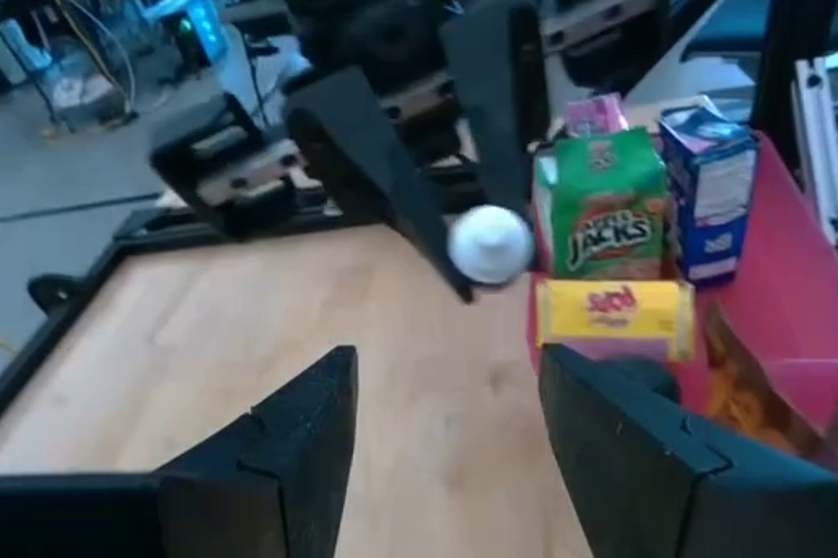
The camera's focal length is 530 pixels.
Operator: How far from the tips of my gripper is the white cap, in cm?
Robot: Roughly 3.2 cm.
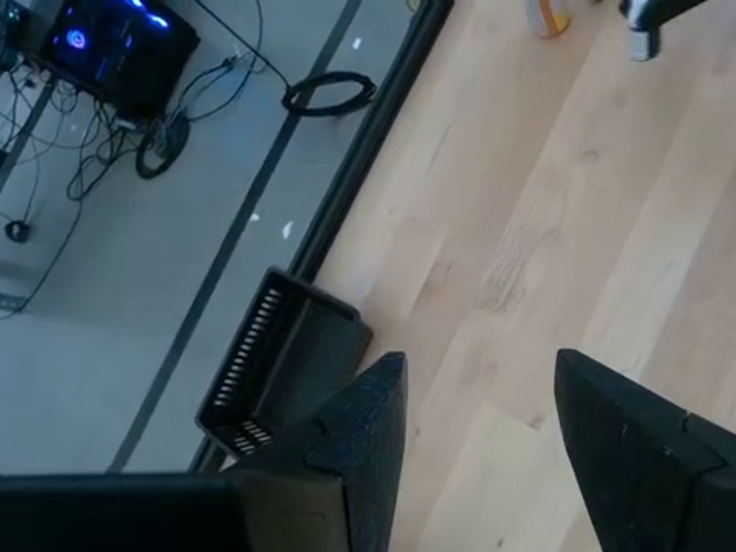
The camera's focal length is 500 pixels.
Operator: How far from the tips of my gripper is the black basket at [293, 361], in cm?
Robot: Roughly 38.6 cm.
